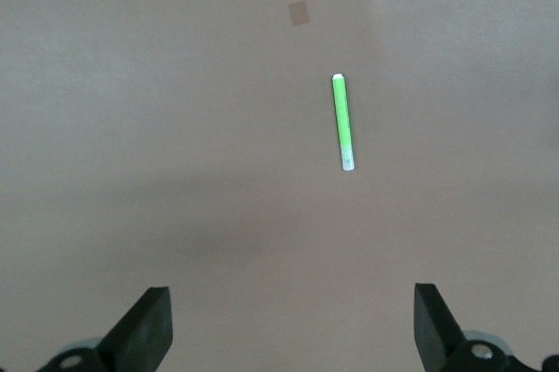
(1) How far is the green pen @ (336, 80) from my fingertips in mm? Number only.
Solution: 421
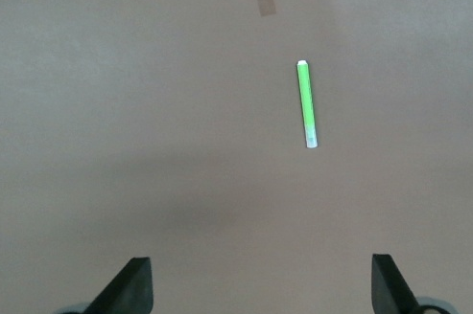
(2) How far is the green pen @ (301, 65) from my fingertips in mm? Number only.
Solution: 420
